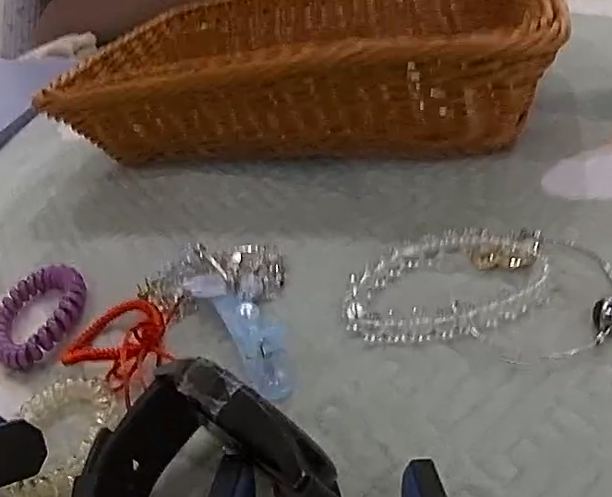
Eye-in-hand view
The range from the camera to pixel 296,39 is 39.7 centimeters.
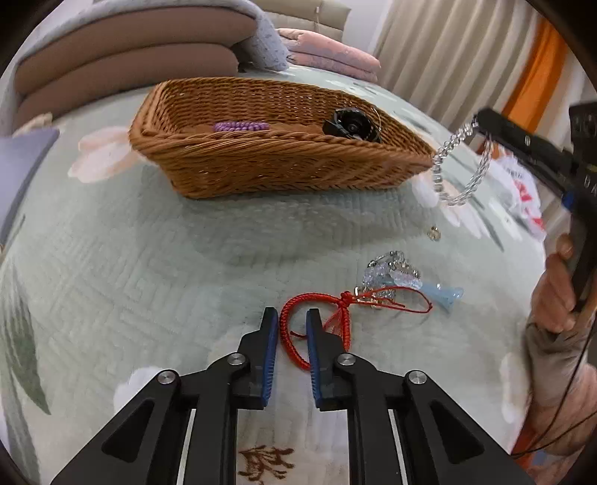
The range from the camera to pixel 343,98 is 27.7 centimeters.
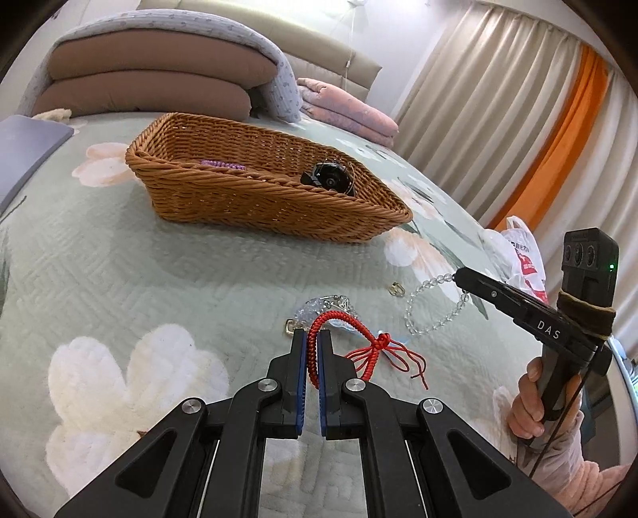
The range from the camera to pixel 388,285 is 25.2 centimeters.
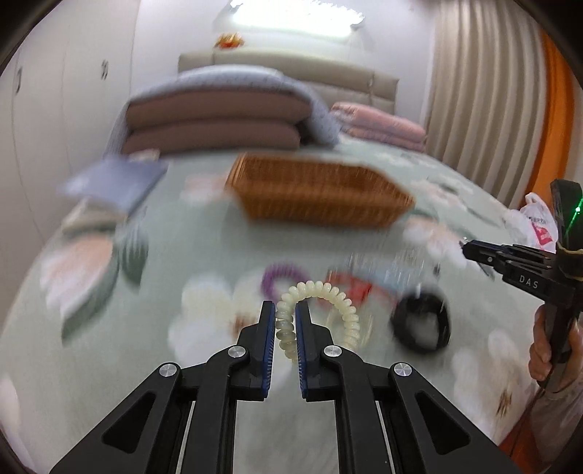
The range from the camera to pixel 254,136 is 66.2 centimeters.
